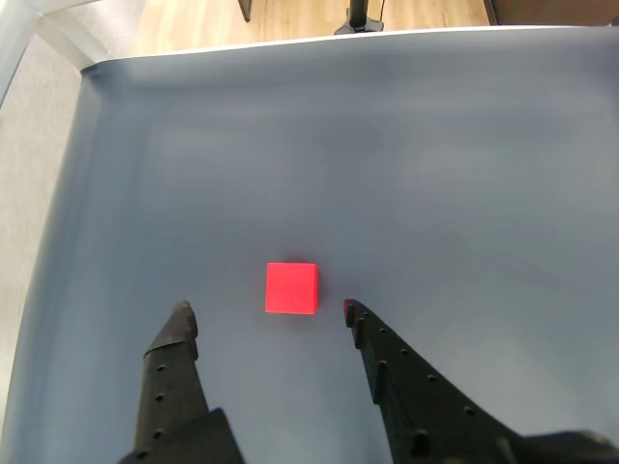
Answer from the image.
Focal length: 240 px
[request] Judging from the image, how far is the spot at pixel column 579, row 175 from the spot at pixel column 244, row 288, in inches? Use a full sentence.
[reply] From the spot at pixel column 579, row 175 to the spot at pixel column 244, row 288 it is 10.1 in.
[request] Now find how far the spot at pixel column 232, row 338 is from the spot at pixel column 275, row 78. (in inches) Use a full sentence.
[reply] The actual distance between the spot at pixel column 275, row 78 and the spot at pixel column 232, row 338 is close to 8.4 in.
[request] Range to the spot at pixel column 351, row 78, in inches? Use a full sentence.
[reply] The picture puts the spot at pixel column 351, row 78 at a depth of 7.7 in.
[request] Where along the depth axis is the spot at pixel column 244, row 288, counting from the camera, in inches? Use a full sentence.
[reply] Looking through the camera, the spot at pixel column 244, row 288 is about 7.1 in away.
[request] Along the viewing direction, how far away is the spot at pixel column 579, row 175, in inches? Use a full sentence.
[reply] The scene depth at the spot at pixel column 579, row 175 is 6.6 in.
